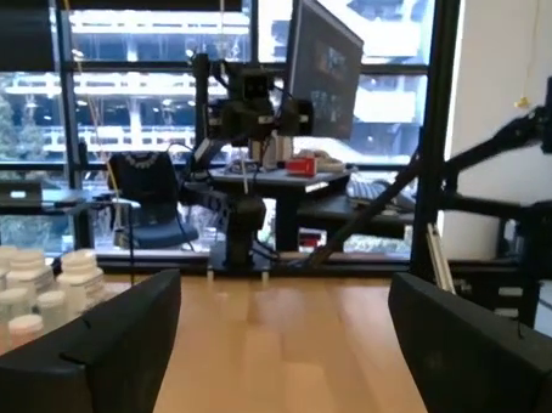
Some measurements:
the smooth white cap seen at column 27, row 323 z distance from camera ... 356 mm.
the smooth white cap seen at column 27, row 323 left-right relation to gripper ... Left.
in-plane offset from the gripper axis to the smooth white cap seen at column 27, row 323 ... 216 mm left, 153 mm down.
